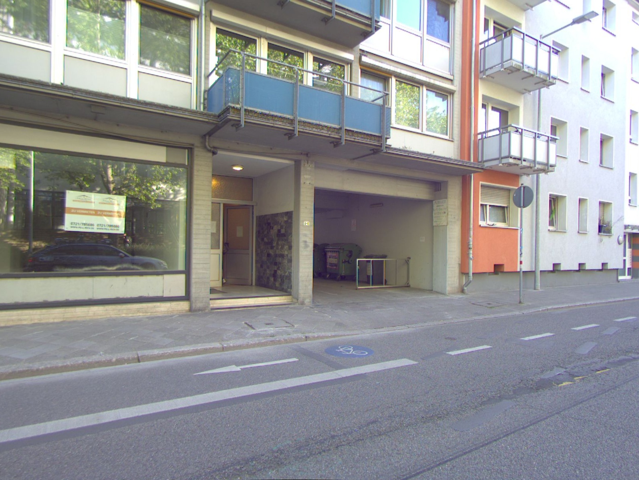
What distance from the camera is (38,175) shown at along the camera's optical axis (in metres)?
11.9

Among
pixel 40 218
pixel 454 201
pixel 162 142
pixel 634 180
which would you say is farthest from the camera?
pixel 634 180

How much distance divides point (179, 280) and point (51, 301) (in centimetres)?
226

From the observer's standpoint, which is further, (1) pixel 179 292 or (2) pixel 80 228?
(1) pixel 179 292

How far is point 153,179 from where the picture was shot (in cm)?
1008

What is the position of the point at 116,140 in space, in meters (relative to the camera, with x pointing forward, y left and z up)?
(7.33, 3.88, 1.83)

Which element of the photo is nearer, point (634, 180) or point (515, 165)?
point (515, 165)

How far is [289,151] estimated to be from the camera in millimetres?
9274

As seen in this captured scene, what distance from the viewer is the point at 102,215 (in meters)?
7.23

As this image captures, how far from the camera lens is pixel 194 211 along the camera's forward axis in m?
8.04

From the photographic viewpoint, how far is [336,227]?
17.3 m

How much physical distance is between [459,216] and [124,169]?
9670 millimetres

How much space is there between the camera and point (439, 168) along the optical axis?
11.8 m

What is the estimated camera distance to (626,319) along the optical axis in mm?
8983

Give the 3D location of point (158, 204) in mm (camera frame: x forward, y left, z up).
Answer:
(10586, 4439, 934)

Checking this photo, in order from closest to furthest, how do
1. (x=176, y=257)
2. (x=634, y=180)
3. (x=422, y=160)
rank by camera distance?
1. (x=176, y=257)
2. (x=422, y=160)
3. (x=634, y=180)

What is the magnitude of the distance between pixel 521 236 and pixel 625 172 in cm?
949

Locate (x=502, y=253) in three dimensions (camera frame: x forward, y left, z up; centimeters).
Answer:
(1371, -619, -46)

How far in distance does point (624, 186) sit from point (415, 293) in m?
14.7

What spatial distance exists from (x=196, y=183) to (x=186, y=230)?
950 mm

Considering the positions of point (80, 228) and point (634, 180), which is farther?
point (634, 180)

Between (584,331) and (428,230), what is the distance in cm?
601

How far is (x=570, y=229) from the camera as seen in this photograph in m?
16.2
